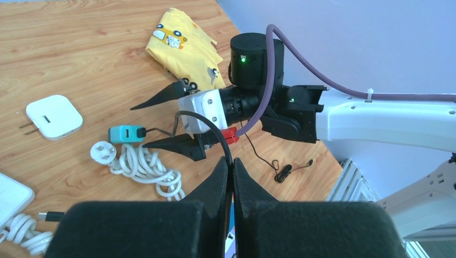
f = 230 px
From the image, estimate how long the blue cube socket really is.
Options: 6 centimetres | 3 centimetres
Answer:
6 centimetres
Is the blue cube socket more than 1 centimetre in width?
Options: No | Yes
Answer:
Yes
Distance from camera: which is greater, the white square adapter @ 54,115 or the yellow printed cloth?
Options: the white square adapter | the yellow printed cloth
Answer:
the yellow printed cloth
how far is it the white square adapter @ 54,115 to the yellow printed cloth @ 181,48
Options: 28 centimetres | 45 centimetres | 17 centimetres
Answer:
28 centimetres
